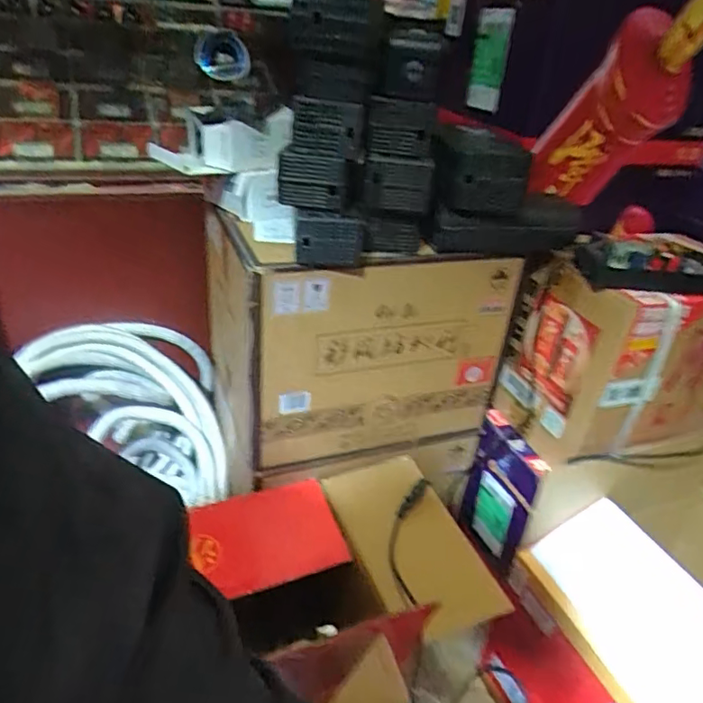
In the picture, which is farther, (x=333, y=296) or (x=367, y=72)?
(x=333, y=296)

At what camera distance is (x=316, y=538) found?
33.16 inches

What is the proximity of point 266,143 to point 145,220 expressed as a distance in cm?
47.2

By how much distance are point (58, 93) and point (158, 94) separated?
0.17 m

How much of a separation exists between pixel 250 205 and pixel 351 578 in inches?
19.92

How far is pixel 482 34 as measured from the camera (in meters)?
0.76

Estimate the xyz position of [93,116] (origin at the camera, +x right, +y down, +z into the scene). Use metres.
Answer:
(-0.443, -0.403, 0.955)

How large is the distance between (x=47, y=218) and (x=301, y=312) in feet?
2.48

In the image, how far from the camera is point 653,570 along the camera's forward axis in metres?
0.69

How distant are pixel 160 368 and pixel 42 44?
61.7 centimetres

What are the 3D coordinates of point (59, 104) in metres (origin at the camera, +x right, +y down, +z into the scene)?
(-0.488, -0.414, 0.933)

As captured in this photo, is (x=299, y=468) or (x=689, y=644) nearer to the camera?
(x=689, y=644)

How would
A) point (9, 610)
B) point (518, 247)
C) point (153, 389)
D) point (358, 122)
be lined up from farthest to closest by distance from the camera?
point (153, 389) → point (518, 247) → point (358, 122) → point (9, 610)

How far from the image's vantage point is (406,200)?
0.66 meters

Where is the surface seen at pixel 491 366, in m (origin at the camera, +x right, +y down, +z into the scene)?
(0.216, 0.023, 0.857)

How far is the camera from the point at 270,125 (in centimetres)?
70.5

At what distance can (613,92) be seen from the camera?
0.74 meters

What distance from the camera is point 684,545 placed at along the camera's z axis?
85.3 cm

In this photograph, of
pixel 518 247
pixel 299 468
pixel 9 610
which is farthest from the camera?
pixel 299 468

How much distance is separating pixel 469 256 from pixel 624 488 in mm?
469

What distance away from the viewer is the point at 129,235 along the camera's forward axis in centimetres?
112.5

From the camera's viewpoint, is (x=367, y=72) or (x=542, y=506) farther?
(x=542, y=506)

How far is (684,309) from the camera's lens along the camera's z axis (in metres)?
0.69
